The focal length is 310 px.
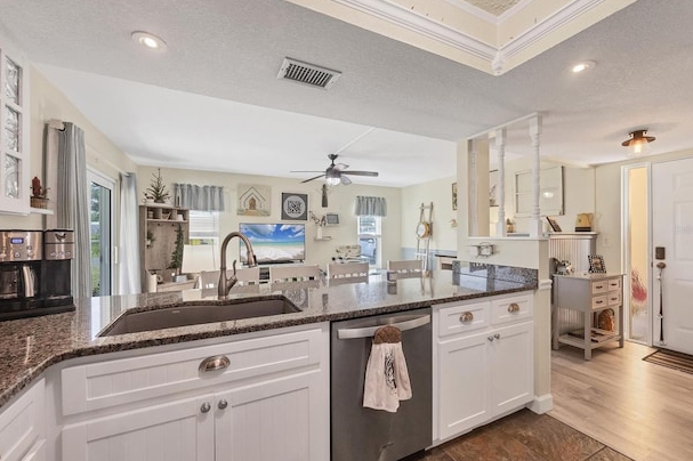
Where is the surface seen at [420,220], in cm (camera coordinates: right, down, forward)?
(154, -20, 636)

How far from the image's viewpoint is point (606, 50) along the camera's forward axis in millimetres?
1435

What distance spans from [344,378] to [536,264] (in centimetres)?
159

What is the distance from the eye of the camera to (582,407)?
2209 millimetres

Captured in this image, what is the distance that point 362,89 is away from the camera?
1.86 meters

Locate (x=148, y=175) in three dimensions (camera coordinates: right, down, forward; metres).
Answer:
(-3.10, -0.87, 4.91)

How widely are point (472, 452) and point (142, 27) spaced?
8.86ft

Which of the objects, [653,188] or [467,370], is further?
[653,188]

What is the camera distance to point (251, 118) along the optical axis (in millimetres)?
2926

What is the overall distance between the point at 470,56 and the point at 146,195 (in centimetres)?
466

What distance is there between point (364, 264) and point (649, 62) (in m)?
2.24

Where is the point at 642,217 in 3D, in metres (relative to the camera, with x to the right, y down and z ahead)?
(3.78, -0.17, 3.89)

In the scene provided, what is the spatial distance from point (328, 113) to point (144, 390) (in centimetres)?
190

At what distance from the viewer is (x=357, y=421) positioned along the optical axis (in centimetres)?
150

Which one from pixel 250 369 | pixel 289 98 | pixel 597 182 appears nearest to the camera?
pixel 250 369

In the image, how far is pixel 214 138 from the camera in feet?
11.6

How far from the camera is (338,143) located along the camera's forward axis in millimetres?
3724

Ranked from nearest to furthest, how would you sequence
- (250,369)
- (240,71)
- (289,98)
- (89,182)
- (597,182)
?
(250,369), (240,71), (289,98), (89,182), (597,182)

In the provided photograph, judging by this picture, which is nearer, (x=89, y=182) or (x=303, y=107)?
(x=303, y=107)

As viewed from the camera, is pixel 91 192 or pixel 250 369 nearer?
pixel 250 369

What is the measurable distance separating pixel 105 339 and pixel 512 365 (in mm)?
2200

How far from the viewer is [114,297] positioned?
1819mm

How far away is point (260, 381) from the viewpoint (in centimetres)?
130
